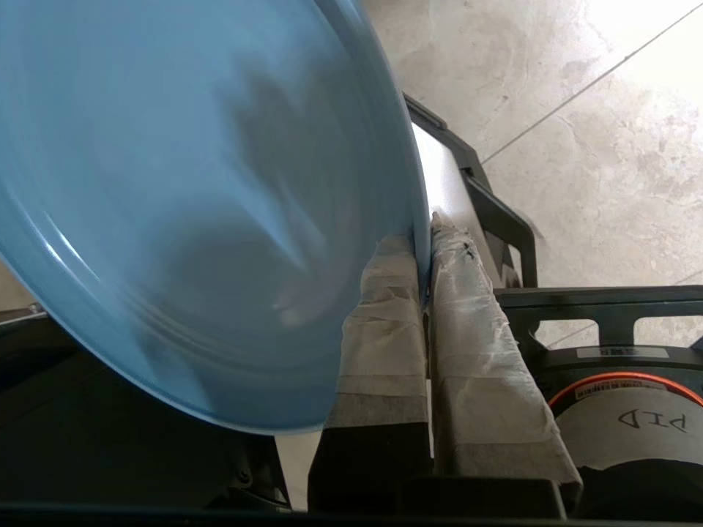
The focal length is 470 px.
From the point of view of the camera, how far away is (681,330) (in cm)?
71.3

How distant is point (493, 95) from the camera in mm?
672

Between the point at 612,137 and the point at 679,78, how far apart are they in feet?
0.344

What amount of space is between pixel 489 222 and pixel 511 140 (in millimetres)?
217

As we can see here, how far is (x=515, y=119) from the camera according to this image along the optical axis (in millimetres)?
676

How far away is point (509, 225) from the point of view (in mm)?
532

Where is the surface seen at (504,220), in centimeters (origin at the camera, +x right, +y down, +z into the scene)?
(17.7, -4.9, 53.1)

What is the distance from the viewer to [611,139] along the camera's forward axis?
64.4 centimetres

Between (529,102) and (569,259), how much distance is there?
0.253m

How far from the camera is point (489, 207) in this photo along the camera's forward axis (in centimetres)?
53.2

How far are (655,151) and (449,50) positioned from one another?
0.323 meters

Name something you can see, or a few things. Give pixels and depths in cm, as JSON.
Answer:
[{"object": "floor", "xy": [645, 132], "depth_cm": 62.6}]

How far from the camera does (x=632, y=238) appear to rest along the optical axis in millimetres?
685

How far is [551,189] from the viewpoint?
2.284ft

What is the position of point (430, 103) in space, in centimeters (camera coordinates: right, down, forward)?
(12.0, -24.2, 70.6)
